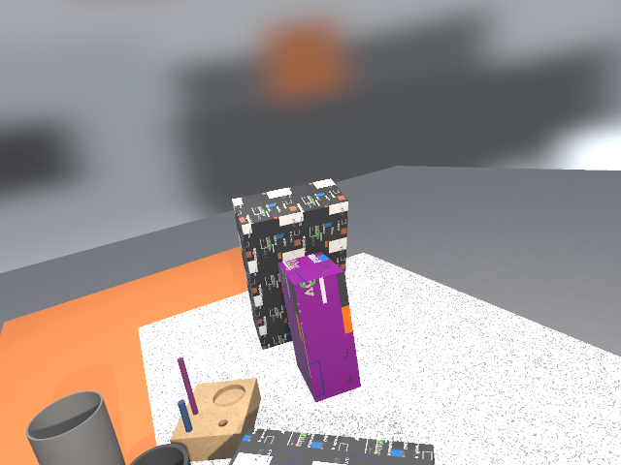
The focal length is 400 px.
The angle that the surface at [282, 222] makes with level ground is 68°.
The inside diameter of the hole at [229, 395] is 1.2 inches.
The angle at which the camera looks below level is 16°.
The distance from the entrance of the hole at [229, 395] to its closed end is 0.2 inches.
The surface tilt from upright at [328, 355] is 0°.
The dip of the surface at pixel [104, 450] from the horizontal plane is 89°.
